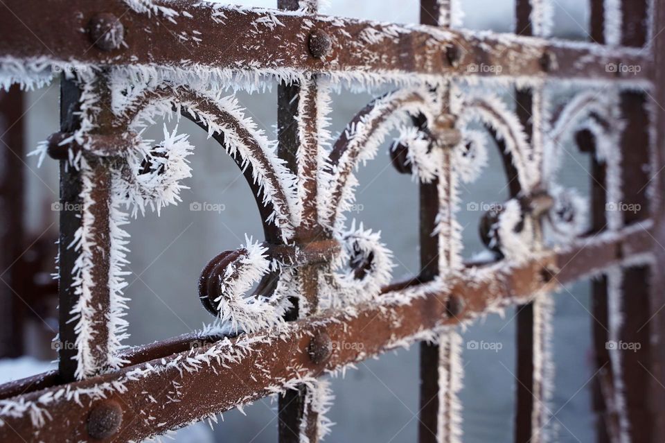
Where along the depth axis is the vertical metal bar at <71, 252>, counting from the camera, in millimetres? 575
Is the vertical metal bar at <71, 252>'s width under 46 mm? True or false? true
